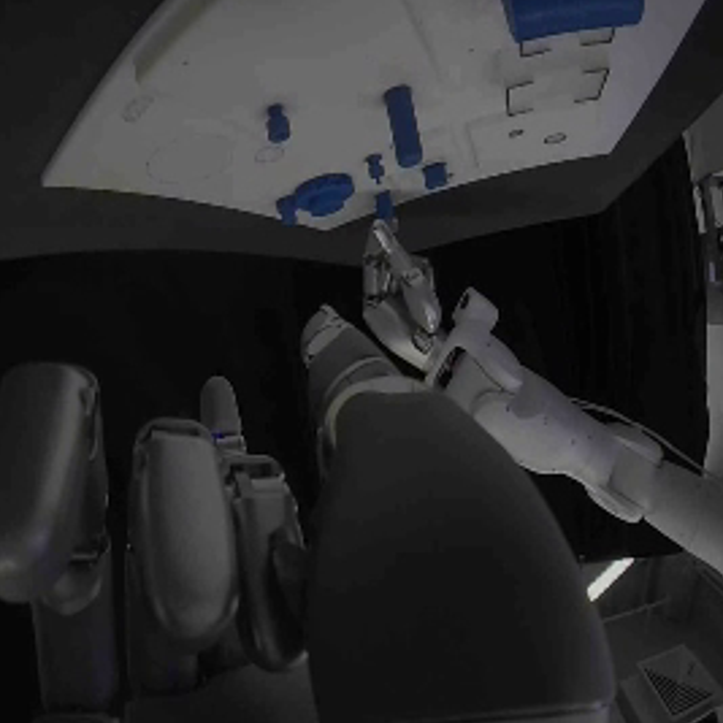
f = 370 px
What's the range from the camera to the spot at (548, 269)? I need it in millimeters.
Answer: Around 1260 millimeters
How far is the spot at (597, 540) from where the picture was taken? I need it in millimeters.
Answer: Around 1239 millimeters
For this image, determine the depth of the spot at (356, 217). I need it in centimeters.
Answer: Around 50.1 centimeters
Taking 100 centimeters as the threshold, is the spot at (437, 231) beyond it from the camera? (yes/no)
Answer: No
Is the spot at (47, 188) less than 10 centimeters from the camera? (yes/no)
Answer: No
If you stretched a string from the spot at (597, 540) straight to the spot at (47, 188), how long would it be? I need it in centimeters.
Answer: Around 171.2 centimeters
